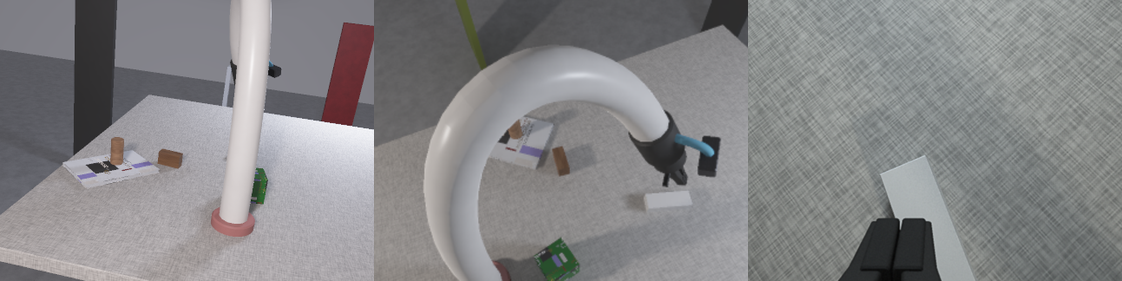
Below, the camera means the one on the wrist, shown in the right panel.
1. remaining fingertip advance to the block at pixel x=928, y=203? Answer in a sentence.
The block at pixel x=928, y=203 lies ahead of the gripper tips, along the gripper axis, by 0.092 m.
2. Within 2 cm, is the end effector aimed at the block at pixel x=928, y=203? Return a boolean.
false
